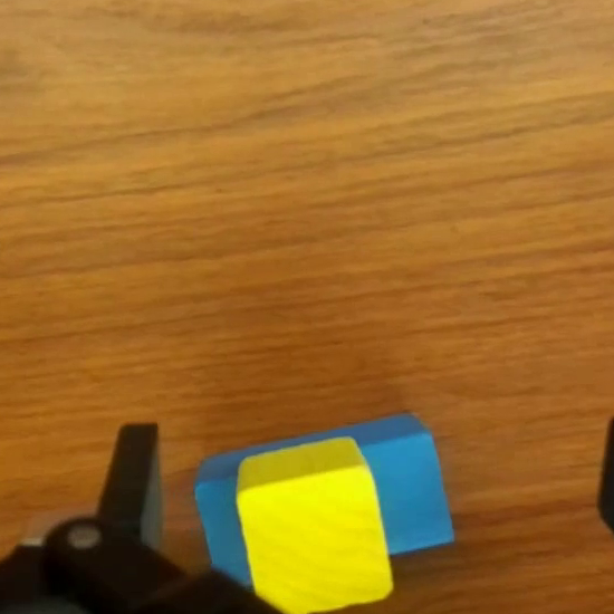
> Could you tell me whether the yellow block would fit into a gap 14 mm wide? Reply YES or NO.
NO
